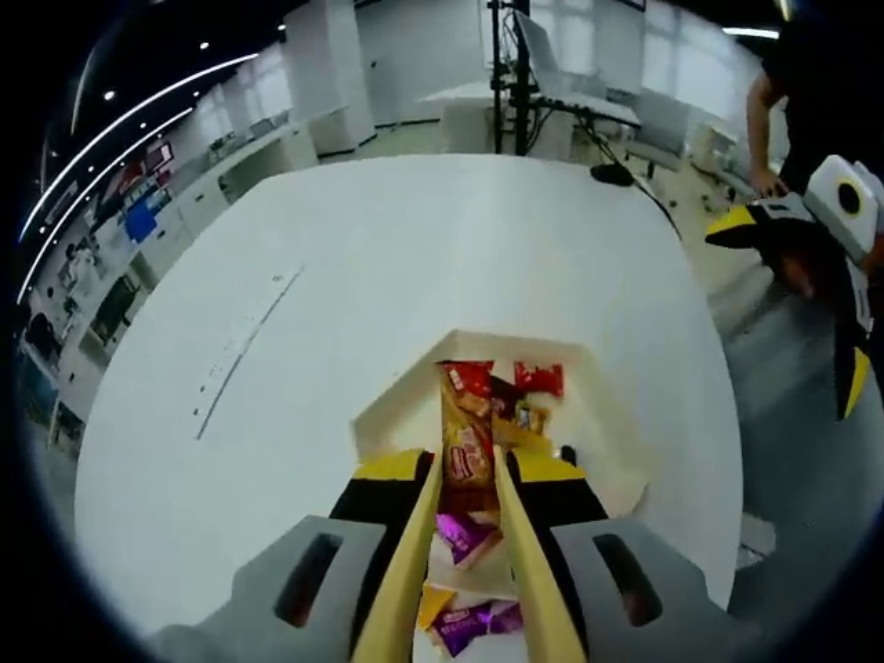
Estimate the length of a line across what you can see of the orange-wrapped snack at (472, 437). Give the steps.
Real size ≈ 2.3 cm
Endpoints: (444, 437), (491, 437)
Size in pixels = 491 - 444 = 47 px
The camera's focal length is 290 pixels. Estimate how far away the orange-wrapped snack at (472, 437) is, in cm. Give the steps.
Depth = focal length · real size / size in pixels = 290 · 2.3 / 47 = 14.2 cm
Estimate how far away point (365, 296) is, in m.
0.333
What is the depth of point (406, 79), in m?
3.170
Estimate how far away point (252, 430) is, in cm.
23.0
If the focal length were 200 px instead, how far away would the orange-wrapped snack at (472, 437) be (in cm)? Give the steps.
Depth = focal length · real size / size in pixels = 200 · 2.3 / 47 = 9.8 cm
